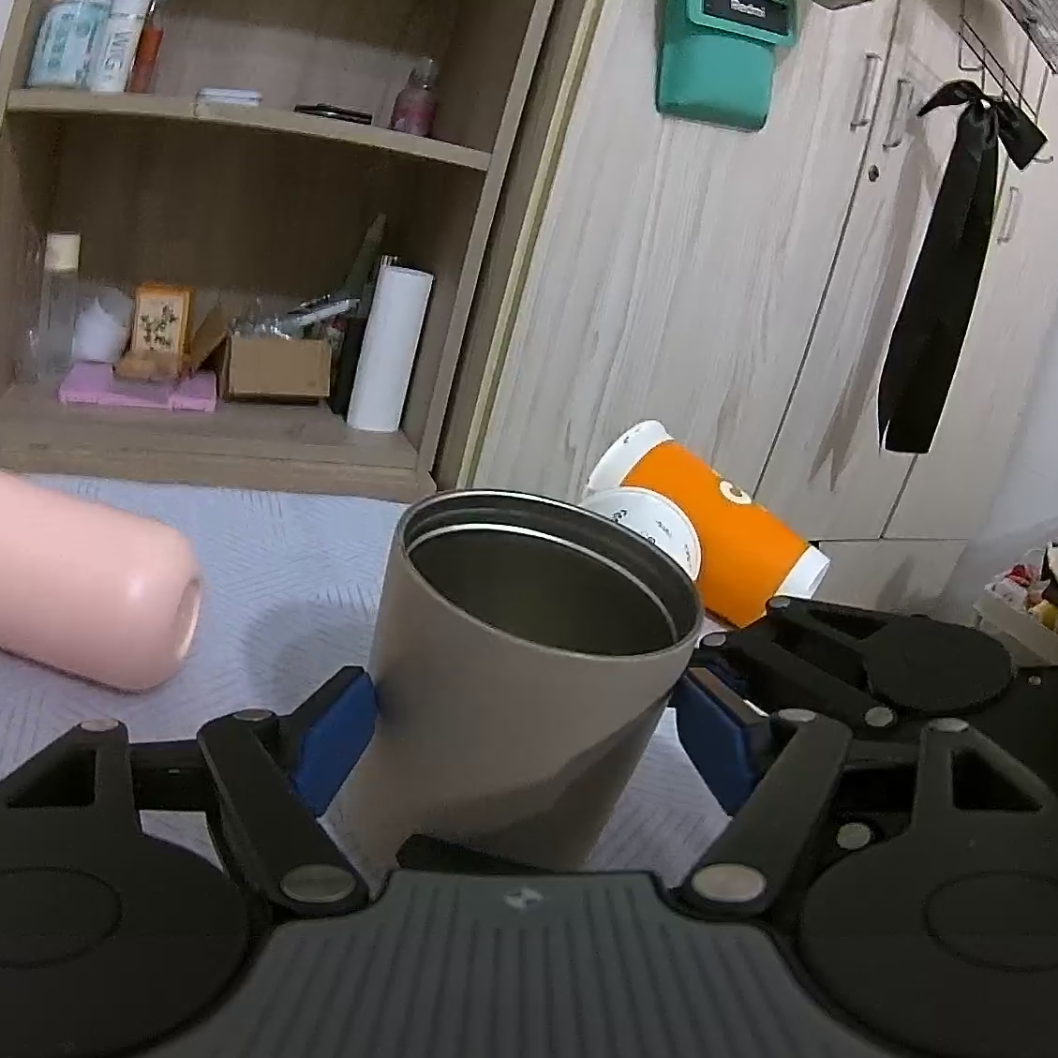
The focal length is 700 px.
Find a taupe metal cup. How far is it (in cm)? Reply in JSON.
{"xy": [511, 671], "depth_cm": 12.7}
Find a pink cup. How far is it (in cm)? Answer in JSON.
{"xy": [52, 577], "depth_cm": 19.0}
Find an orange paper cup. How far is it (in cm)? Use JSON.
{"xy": [726, 540], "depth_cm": 36.7}
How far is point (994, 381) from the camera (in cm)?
103.2
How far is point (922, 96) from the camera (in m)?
0.663
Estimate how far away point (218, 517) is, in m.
0.340
